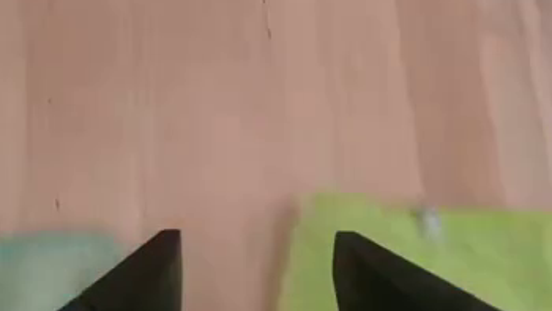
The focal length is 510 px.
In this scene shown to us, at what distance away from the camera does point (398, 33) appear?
28.1 centimetres

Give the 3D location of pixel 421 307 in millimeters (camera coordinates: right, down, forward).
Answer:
(21, 22, 77)

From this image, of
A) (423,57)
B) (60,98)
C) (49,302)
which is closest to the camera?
(49,302)

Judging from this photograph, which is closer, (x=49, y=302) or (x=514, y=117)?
(x=49, y=302)

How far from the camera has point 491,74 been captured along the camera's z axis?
295 mm

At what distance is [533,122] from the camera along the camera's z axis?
0.298 m

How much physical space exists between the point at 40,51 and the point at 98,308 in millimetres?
180

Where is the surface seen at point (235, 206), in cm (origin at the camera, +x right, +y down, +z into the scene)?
(-1.9, 2.3, 22.8)

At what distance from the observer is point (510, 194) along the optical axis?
281 mm

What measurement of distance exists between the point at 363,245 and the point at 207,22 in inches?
6.79

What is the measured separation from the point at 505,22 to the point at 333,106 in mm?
124

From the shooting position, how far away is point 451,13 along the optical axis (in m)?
0.296

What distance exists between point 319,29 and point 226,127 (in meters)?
0.073

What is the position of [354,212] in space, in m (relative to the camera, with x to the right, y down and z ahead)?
(0.036, 0.027, 0.247)

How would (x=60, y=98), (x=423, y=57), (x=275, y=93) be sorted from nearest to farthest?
(x=60, y=98) → (x=275, y=93) → (x=423, y=57)

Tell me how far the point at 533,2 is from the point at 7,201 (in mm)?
305

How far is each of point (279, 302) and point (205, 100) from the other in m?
0.097

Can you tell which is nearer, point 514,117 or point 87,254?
point 87,254

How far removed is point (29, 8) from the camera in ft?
0.709

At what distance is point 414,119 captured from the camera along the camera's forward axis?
0.271 meters

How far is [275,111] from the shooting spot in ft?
0.805

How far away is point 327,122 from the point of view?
0.832ft
